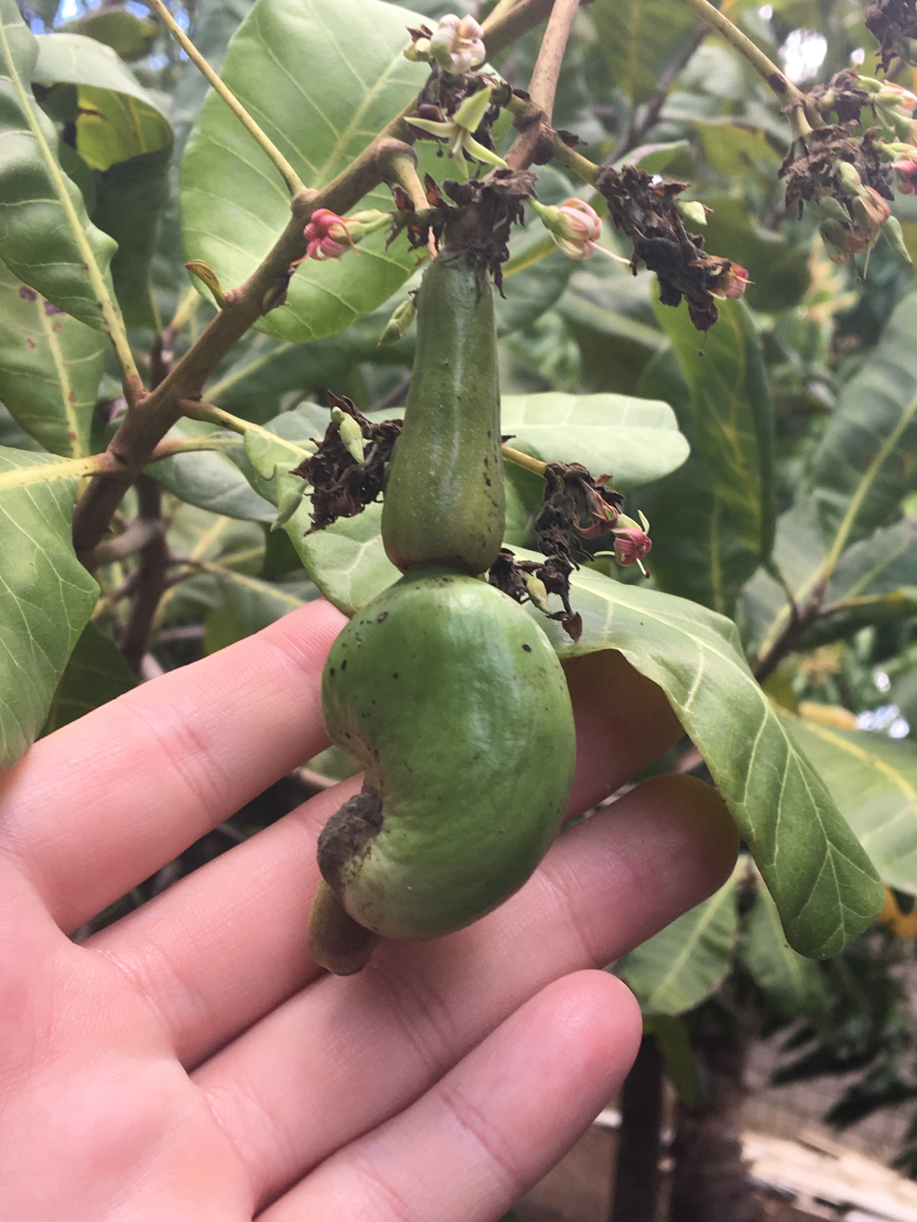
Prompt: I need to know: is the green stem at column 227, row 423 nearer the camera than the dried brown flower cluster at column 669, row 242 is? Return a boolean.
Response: false

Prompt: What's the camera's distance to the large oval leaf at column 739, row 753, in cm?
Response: Around 16.8 centimetres.

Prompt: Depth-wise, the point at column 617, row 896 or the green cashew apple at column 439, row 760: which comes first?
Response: It's the green cashew apple at column 439, row 760.

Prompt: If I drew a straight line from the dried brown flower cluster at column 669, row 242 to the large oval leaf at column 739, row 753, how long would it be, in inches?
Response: I get 2.5 inches.

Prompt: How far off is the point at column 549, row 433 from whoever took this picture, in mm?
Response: It's roughly 205 millimetres from the lens.

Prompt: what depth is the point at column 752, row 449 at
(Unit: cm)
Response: 24.5 centimetres, roughly.

